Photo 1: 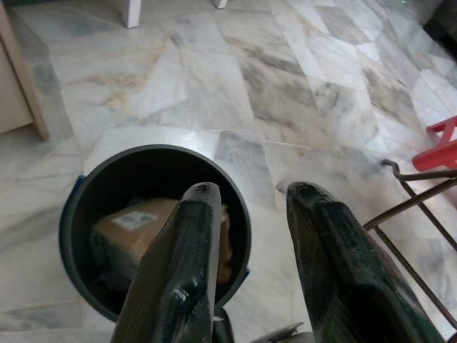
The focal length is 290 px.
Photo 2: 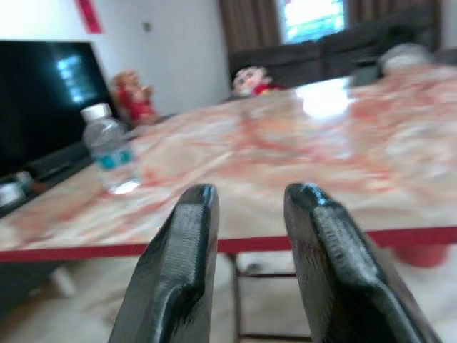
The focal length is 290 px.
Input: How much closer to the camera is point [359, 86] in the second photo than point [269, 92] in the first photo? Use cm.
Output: 27.8 centimeters
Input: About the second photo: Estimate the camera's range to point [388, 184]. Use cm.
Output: 28.2 centimeters
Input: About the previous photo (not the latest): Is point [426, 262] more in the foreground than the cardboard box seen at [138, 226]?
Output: no
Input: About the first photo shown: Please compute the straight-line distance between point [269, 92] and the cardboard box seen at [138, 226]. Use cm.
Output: 72.9 centimeters
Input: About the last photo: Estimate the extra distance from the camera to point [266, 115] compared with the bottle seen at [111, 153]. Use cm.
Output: 26.6 centimeters
